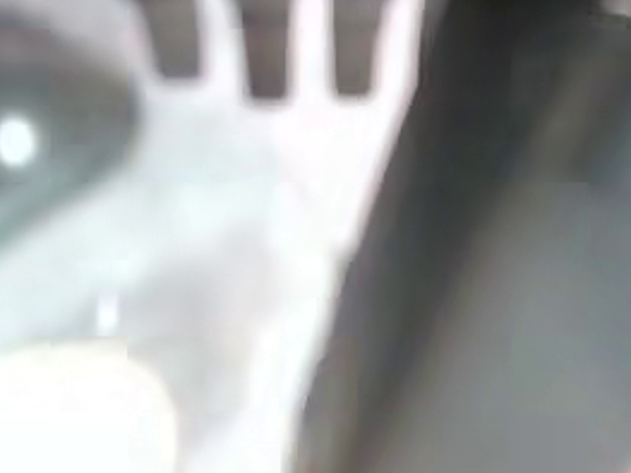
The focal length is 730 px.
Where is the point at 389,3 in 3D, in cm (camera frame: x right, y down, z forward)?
(1.4, -4.4, 13.4)

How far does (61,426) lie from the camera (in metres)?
0.345

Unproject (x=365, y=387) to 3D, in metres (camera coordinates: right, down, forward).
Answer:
(0.006, 0.017, 0.087)

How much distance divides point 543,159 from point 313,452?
62mm

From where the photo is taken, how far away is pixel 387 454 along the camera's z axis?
0.090 m

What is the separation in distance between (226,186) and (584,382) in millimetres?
306

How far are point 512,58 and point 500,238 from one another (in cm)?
1.5

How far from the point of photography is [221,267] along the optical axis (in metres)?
0.383

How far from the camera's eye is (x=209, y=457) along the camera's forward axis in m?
0.429

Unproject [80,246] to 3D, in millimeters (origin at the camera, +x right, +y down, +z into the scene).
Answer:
(-102, 4, 316)

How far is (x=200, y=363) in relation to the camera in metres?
0.397

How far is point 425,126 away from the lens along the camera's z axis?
0.221 ft

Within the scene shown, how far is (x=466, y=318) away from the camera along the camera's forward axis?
0.069m

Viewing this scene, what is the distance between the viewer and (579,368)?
0.068 metres

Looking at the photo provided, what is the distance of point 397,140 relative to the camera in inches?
2.92

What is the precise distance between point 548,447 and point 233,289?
324 millimetres

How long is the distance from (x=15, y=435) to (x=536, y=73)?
1.084ft
